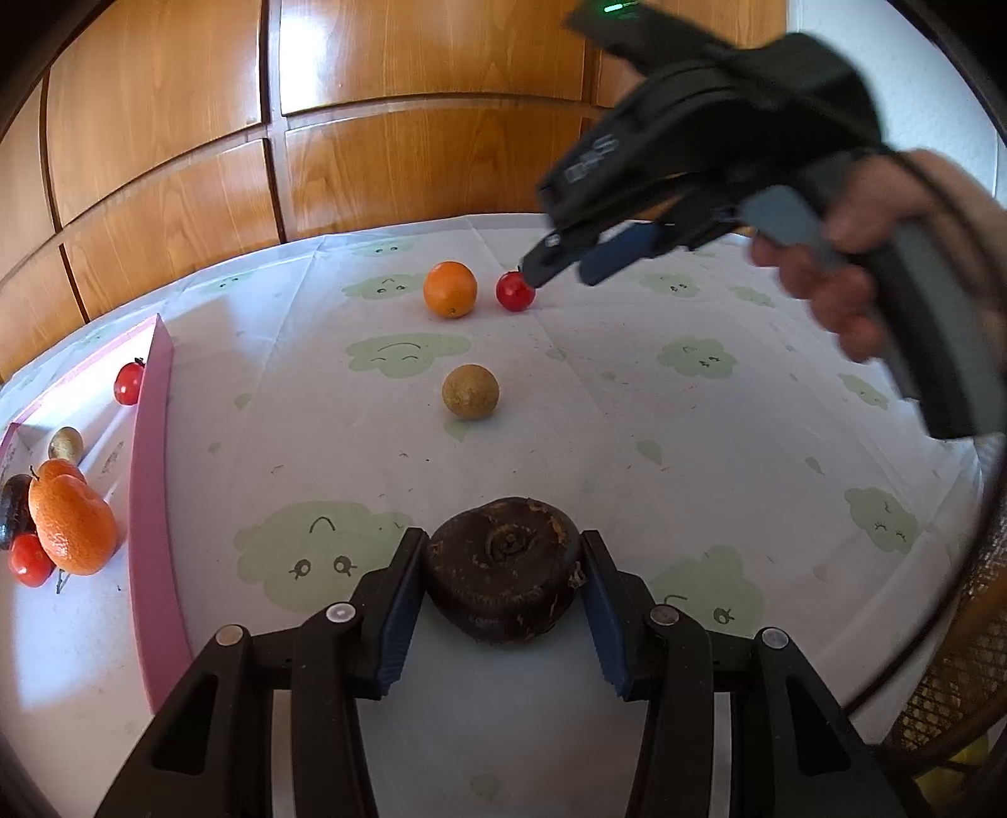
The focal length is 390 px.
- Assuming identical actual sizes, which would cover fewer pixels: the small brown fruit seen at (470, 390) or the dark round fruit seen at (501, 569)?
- the small brown fruit
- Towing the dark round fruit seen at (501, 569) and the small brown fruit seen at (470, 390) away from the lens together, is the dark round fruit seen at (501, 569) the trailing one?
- yes
